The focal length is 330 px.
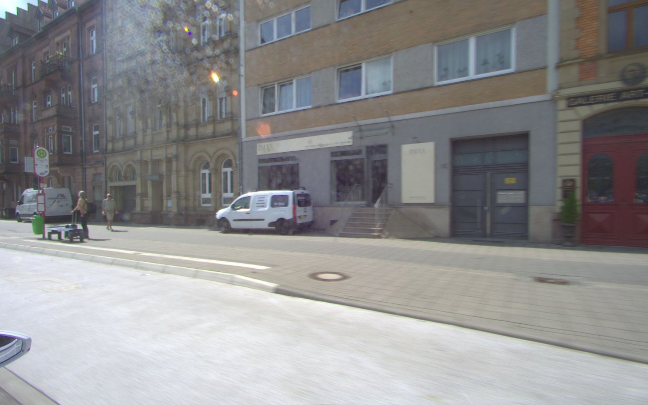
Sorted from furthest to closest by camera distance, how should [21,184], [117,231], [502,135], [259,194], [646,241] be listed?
1. [21,184]
2. [117,231]
3. [259,194]
4. [502,135]
5. [646,241]

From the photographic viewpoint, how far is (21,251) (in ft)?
33.3

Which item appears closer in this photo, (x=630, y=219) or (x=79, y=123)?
(x=630, y=219)

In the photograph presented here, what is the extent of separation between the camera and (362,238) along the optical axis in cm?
1175

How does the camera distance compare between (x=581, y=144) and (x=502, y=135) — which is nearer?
(x=581, y=144)

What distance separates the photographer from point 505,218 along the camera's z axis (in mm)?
11790

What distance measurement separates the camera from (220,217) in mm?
14863

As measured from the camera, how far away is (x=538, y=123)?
10.8 m

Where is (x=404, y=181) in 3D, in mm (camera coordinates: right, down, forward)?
(3132, -1041, 12967)

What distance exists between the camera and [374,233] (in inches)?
469

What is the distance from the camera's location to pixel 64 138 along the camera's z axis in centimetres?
2504

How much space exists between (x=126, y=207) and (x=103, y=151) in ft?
14.0

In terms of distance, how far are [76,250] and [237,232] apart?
643 cm

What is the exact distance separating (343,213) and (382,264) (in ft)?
17.6

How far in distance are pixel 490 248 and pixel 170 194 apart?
18.0 m

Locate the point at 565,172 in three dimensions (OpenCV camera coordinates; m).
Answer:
(7.46, -1.08, 10.24)

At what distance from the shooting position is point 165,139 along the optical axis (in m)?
20.3

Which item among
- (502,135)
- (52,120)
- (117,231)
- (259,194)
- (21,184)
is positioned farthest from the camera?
(21,184)

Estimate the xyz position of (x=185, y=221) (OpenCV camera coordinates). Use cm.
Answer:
(-812, 72, 1936)

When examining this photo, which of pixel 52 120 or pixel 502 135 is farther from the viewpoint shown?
pixel 52 120

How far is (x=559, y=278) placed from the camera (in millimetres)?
6202

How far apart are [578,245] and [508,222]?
2.13 meters

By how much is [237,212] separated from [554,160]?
11839mm
